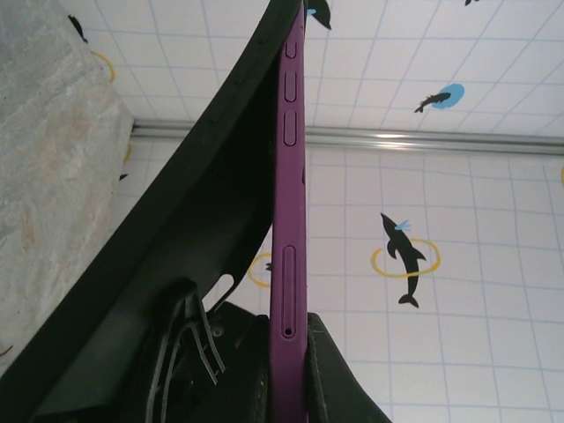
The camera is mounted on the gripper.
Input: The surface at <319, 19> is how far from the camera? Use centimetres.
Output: 49.7 centimetres
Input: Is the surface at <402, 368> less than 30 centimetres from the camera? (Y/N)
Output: N
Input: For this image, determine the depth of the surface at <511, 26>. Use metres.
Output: 0.493 metres
